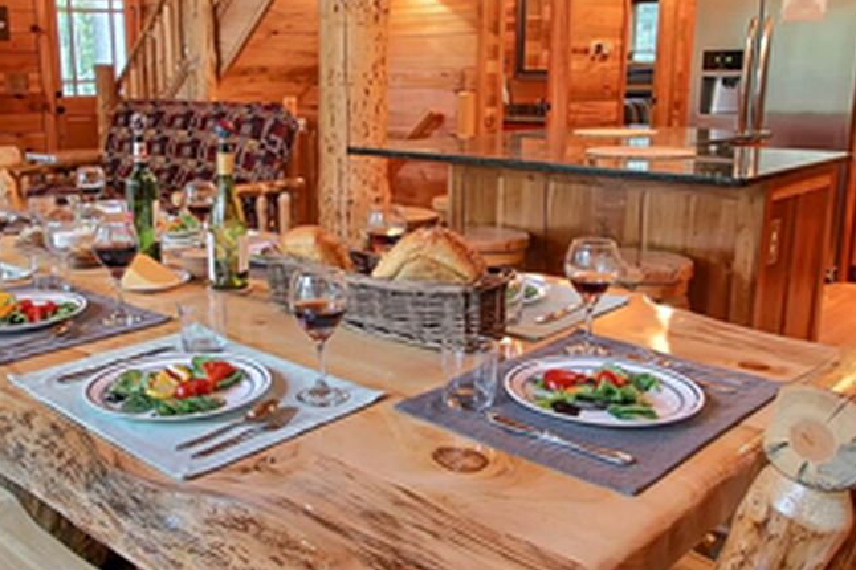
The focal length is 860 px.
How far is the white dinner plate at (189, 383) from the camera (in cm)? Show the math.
Edges: (87, 397), (271, 378)
Real size across the view ~ 25.8 cm
Size in pixels = sqrt((271 - 87)**2 + (397 - 378)**2) = 185 px
Depth = focal length * real size / size in pixels = 860 * 25.8 / 185 = 119.9 cm
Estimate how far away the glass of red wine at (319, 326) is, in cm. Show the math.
Edges: (317, 273), (317, 406)
Real size across the view ~ 17.9 cm
Size in pixels = 406 - 273 = 133 px
Depth = focal length * real size / size in pixels = 860 * 17.9 / 133 = 115.7 cm
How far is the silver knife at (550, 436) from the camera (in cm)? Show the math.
Edges: (484, 416), (634, 463)
Real size across the view ~ 19.1 cm
Size in pixels = sqrt((634 - 484)**2 + (463 - 416)**2) = 157 px
Depth = focal length * real size / size in pixels = 860 * 19.1 / 157 = 104.6 cm
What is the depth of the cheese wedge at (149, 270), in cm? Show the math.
Edges: (130, 261), (185, 284)
Real size across the view ~ 12.2 cm
Size in pixels = sqrt((185 - 130)**2 + (284 - 261)**2) = 60 px
Depth = focal length * real size / size in pixels = 860 * 12.2 / 60 = 174.9 cm
